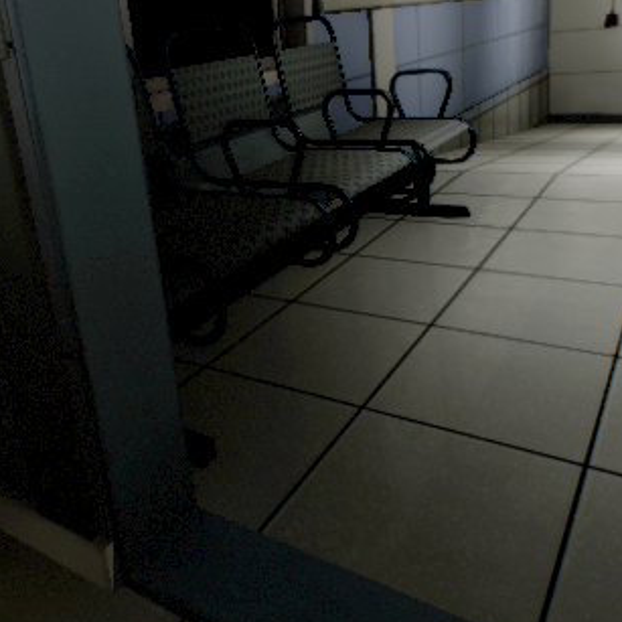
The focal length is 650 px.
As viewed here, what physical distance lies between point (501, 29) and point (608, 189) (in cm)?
343

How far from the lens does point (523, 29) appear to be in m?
6.75

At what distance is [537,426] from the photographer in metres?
1.60

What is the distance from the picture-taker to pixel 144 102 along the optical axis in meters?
1.91

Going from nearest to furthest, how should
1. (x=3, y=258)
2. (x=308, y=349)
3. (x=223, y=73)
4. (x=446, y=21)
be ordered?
1. (x=3, y=258)
2. (x=308, y=349)
3. (x=223, y=73)
4. (x=446, y=21)

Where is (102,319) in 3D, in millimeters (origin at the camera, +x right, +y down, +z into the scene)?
(-345, 10, 1041)

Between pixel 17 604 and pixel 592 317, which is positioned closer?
pixel 17 604

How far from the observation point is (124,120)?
1.01m

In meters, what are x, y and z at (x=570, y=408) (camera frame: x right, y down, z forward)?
(0.60, 0.21, 1.66)

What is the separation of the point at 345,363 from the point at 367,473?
1.55 feet

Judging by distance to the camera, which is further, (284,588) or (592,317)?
(592,317)

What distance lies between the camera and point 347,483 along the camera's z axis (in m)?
1.45

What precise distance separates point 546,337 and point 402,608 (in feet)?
3.53

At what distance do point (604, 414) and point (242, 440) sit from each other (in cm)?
84

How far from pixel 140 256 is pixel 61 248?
0.17 m

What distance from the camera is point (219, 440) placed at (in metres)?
1.60

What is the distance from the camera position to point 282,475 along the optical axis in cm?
148

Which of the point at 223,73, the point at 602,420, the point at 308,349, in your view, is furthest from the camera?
the point at 223,73

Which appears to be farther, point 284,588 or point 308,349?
point 308,349

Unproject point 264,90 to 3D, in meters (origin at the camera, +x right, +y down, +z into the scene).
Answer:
(-0.19, -0.87, 2.45)

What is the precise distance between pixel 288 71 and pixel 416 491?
182cm

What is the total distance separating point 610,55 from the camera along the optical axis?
300 inches

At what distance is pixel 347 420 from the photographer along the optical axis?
1655 mm
